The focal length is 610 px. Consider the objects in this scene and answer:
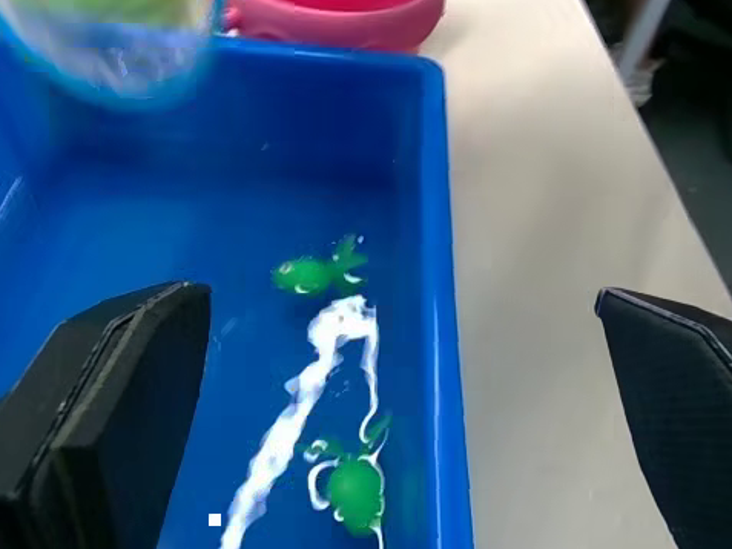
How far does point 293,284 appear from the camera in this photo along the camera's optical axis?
0.762 ft

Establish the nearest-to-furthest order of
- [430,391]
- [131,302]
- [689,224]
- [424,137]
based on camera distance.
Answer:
[131,302] → [430,391] → [424,137] → [689,224]

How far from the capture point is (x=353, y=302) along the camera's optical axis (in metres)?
0.23

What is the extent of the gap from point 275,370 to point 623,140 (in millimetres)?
265

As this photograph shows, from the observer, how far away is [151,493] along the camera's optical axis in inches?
2.80

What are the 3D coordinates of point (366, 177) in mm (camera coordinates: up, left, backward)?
(42, 1, -264)

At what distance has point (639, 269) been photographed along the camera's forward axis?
0.29 m

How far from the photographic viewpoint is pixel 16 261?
0.24 metres

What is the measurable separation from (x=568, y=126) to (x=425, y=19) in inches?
5.47

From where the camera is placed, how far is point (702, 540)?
2.76 inches

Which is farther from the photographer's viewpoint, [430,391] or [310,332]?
[310,332]

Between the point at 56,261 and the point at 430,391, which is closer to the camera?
the point at 430,391

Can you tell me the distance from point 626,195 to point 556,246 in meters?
0.07

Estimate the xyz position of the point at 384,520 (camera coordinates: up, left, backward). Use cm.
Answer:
(-7.5, -0.5, -18.2)

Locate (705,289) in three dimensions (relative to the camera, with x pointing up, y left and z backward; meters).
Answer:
(-0.007, -0.164, -0.285)

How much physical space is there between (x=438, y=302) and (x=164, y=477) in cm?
10.9

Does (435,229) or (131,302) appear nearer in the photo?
(131,302)

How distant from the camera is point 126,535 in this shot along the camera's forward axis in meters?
0.06

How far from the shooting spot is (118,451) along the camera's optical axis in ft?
0.20

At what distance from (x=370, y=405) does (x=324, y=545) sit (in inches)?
1.87

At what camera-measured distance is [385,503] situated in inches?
7.24

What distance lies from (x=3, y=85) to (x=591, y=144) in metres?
0.30

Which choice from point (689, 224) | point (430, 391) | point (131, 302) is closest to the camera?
point (131, 302)
